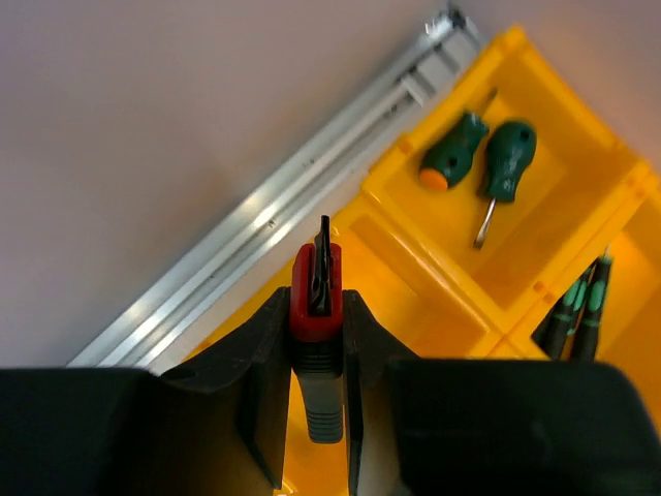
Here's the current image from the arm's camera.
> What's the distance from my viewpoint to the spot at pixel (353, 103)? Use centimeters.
Approximately 32.1 centimeters.
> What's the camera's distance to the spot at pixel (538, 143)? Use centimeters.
Approximately 30.5 centimeters.
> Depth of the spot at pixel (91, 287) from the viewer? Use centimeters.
Approximately 25.6 centimeters.
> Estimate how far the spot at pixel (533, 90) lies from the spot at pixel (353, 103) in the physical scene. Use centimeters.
Approximately 13.1 centimeters.
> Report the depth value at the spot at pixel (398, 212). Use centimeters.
Approximately 21.7 centimeters.
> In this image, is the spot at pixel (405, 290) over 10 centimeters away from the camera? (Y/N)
Y.
